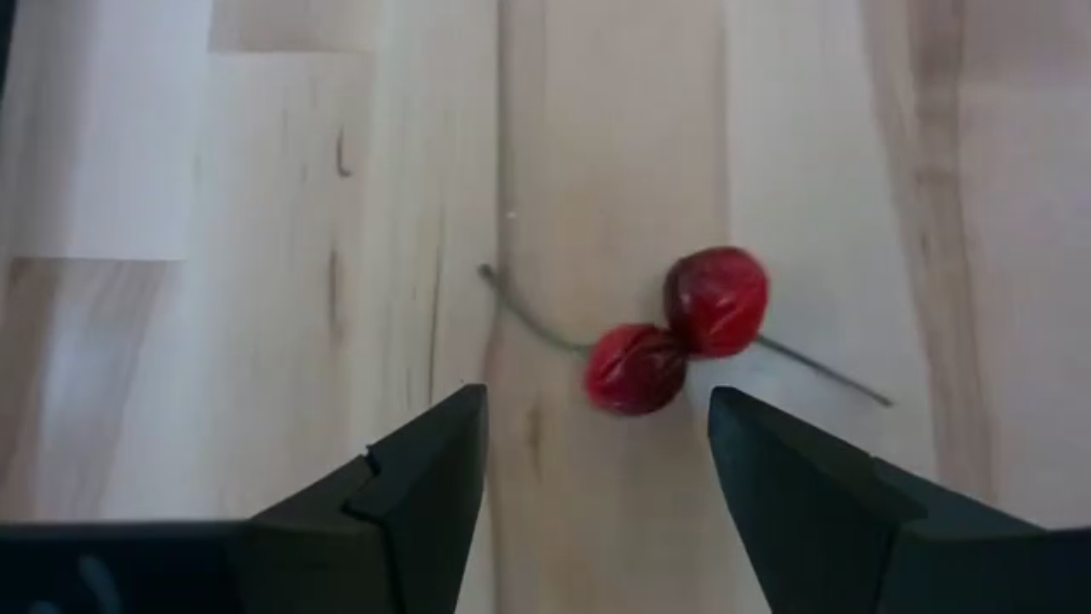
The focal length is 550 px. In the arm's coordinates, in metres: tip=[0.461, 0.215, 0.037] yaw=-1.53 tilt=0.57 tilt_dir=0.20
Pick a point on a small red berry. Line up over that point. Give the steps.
Small red berry: pixel (634, 376)
Going straight down, the gripper lands at: (601, 410)
Error right in the picture ≈ 0.006 m
Error up in the picture ≈ 0.007 m
Picture right, in the arm's axes = (cos(yaw), sin(yaw)) = (cos(-1.53), sin(-1.53)) = (0.041, -0.999)
Picture up, in the arm's axes = (-sin(yaw), cos(yaw)) = (0.999, 0.041)
Move = error right * picture right + error up * picture up = 0.006 * (0.041, -0.999) + 0.007 * (0.999, 0.041) = (0.007, -0.006) m
New position = tip + move = (0.461, 0.215) + (0.007, -0.006) = (0.468, 0.209) m
Length of the move = sqrt(0.007^2 + (-0.006)^2) = 0.009 m
Lined up before the move (within 0.02 m)? 0.009 < 0.02, so yes
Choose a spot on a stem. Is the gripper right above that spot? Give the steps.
Stem: pixel (486, 272)
Going straight down, the gripper lands at: (601, 410)
Error right in the picture ≈ -0.027 m
Error up in the picture ≈ 0.033 m
Picture right, in the arm's axes = (cos(yaw), sin(yaw)) = (cos(-1.53), sin(-1.53)) = (0.041, -0.999)
Picture up, in the arm's axes = (-sin(yaw), cos(yaw)) = (0.999, 0.041)
Move = error right * picture right + error up * picture up = -0.027 * (0.041, -0.999) + 0.033 * (0.999, 0.041) = (0.032, 0.028) m
New position = tip + move = (0.461, 0.215) + (0.032, 0.028) = (0.493, 0.243) m
Length of the move = sqrt(0.032^2 + 0.028^2) = 0.043 m
Lined up (within 0.02 m)? 0.043 >= 0.02, so no
